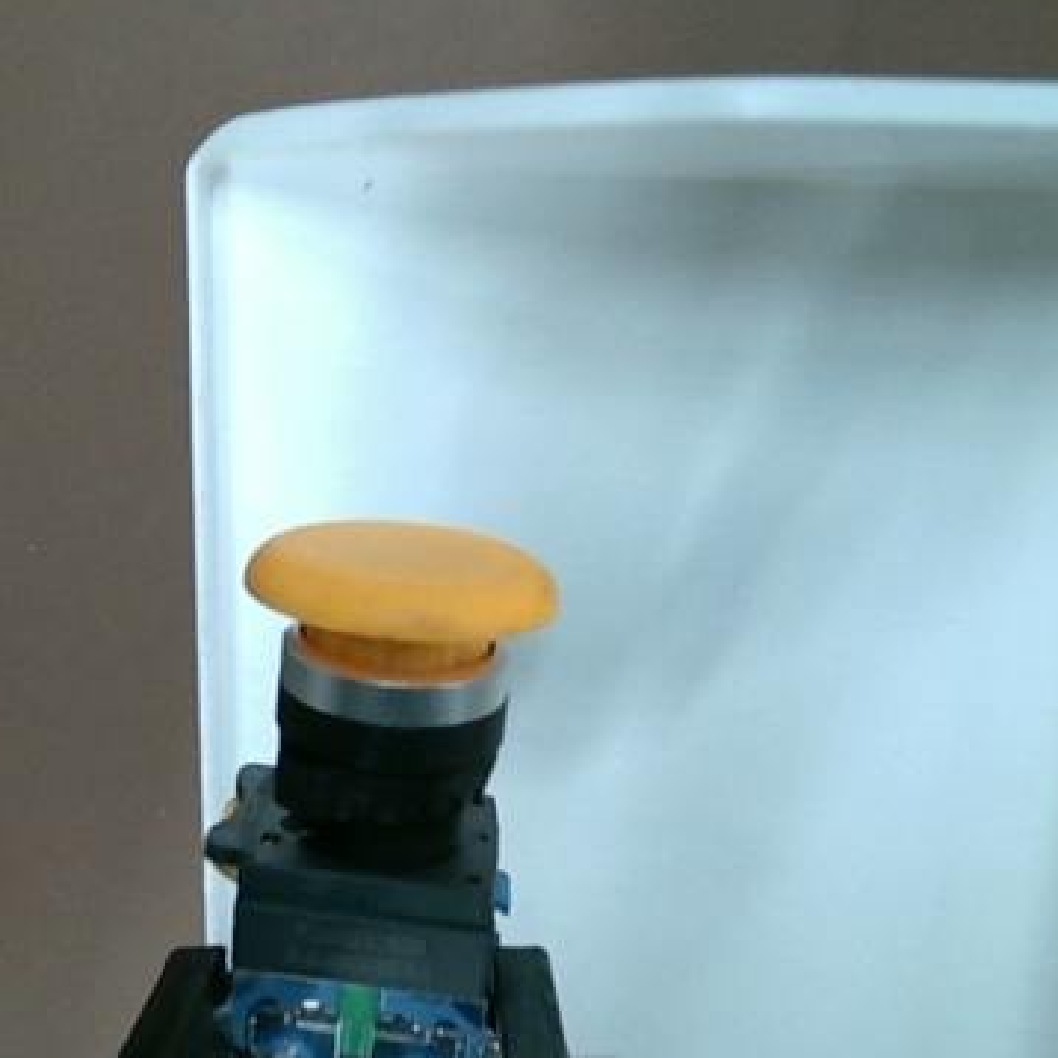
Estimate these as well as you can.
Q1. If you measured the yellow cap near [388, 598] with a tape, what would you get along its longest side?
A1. ~3.6 centimeters.

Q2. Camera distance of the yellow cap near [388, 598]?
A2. ~13.4 centimeters.

